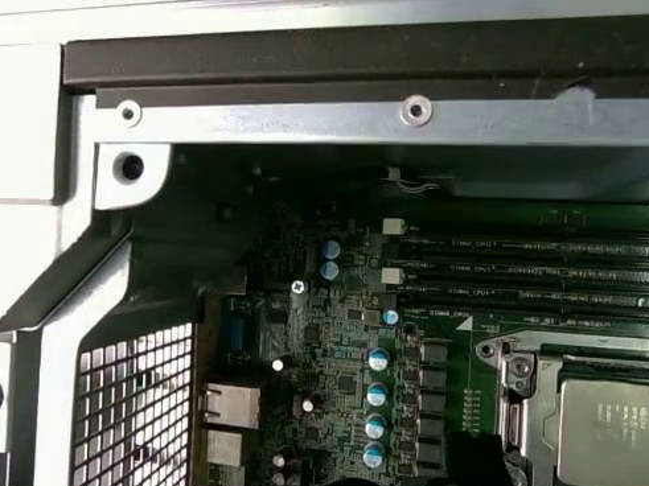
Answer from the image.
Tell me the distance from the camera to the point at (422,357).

Approximately 22.1 cm

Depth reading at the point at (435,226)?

Approximately 22.6 cm

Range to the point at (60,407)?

Approximately 10.8 cm

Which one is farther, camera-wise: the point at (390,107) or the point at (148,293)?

The point at (148,293)

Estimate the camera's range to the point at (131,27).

Approximately 27.7 cm

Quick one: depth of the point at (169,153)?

Approximately 9.2 cm

